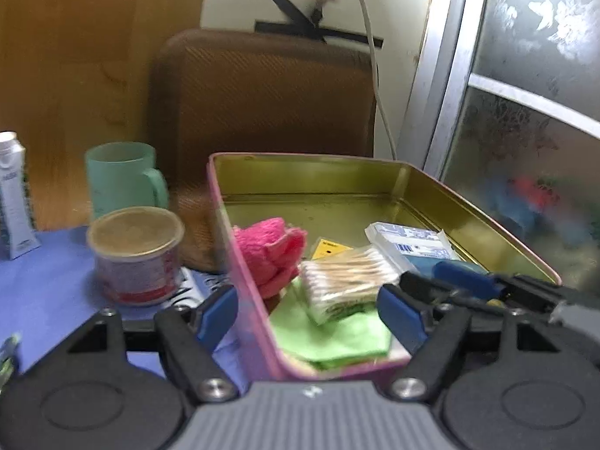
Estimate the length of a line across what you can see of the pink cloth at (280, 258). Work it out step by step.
Physical size ≈ 5.4 cm
Endpoints: (263, 220), (291, 281)
Size in the image = √((291 − 263)² + (281 − 220)²) = 67 px
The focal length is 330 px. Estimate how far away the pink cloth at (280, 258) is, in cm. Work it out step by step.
Depth = focal length × physical size / size in the image = 330 × 5.4 / 67 = 26.6 cm
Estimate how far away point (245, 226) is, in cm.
37.3
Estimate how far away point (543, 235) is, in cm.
45.9
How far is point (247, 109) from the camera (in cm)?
41.4
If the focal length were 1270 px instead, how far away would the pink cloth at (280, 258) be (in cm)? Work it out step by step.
Depth = focal length × physical size / size in the image = 1270 × 5.4 / 67 = 102.4 cm
